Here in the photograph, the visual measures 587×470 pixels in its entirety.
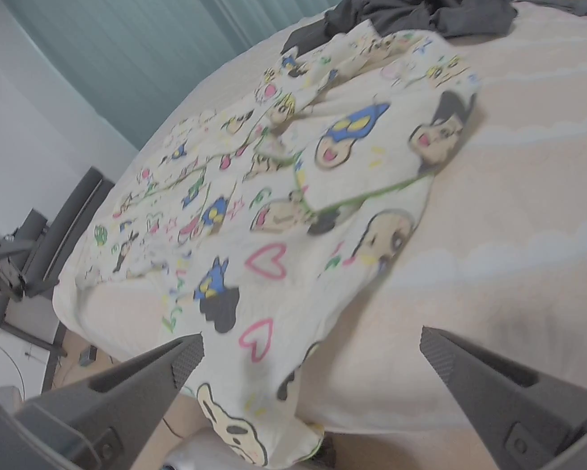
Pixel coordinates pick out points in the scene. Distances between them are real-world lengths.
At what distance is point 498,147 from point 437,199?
0.186 ft

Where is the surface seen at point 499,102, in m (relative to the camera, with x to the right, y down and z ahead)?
(0.152, -0.097, 0.117)

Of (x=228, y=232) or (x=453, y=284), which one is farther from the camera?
(x=228, y=232)

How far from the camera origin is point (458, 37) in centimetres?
16.9

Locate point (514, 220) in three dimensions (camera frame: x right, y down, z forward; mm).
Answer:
(107, -6, 84)

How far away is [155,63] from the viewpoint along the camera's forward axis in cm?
138.1

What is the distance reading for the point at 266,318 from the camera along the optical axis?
0.374 feet

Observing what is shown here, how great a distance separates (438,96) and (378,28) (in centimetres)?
29.6

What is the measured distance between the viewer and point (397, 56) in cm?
18.6

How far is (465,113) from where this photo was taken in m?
0.102

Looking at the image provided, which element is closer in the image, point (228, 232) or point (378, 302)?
point (378, 302)

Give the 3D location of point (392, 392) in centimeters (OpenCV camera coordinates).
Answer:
(4.3, 7.1, 8.7)

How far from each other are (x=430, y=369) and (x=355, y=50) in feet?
1.102

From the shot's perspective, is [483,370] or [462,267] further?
[462,267]

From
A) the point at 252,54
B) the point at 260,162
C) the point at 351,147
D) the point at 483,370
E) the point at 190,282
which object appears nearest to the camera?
the point at 483,370

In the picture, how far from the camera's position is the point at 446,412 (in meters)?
0.074

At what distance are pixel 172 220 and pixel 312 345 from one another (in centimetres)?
22.8

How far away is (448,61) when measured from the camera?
0.408 ft

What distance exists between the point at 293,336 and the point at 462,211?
105 millimetres

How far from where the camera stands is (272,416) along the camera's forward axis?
92mm

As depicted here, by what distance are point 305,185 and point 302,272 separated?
2.25 inches

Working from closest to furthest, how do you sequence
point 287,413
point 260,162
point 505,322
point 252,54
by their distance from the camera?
point 505,322 → point 287,413 → point 260,162 → point 252,54

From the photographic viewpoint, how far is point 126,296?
0.768 feet
